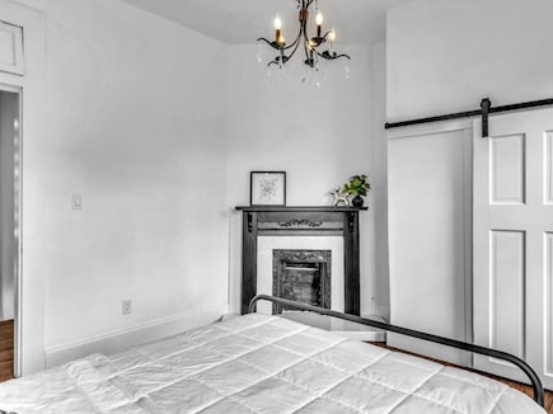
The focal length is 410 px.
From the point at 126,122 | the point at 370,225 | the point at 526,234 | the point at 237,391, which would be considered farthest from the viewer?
the point at 370,225

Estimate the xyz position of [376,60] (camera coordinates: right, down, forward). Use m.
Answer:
(0.97, -1.43, 4.00)

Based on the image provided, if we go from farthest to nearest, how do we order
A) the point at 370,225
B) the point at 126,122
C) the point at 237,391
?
the point at 370,225 > the point at 126,122 > the point at 237,391

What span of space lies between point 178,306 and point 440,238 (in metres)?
2.33

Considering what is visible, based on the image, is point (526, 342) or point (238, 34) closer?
point (526, 342)

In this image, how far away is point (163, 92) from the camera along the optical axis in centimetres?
365

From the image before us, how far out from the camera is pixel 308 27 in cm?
361

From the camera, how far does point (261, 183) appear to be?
415cm

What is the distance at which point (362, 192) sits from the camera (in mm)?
3908

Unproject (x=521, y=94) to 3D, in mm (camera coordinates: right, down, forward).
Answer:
(1620, -745, 2746)

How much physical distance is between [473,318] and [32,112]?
337 cm

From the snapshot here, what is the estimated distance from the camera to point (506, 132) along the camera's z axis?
277 cm

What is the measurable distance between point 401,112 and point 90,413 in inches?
118

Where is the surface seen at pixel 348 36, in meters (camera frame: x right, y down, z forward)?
(0.68, -1.62, 3.88)

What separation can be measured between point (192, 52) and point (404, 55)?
1935 mm

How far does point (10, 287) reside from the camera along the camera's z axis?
497 centimetres

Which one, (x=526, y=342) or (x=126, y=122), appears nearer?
(x=526, y=342)

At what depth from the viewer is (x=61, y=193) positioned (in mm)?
2963

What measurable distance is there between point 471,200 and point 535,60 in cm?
99

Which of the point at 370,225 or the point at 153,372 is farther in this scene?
the point at 370,225

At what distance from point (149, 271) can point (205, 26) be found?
7.47ft

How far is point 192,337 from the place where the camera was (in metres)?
1.94

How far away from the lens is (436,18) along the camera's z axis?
314 centimetres
